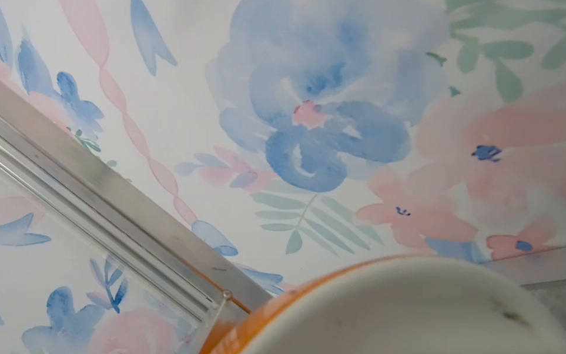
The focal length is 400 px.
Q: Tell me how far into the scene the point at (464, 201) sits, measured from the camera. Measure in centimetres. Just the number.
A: 29.1
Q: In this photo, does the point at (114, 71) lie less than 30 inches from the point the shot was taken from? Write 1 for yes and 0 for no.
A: 1
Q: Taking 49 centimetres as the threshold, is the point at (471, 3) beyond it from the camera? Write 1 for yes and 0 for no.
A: 0
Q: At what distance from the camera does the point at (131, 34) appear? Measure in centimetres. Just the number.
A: 30.0
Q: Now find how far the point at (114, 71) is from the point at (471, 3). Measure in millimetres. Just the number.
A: 252
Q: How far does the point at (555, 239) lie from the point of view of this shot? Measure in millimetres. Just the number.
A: 283
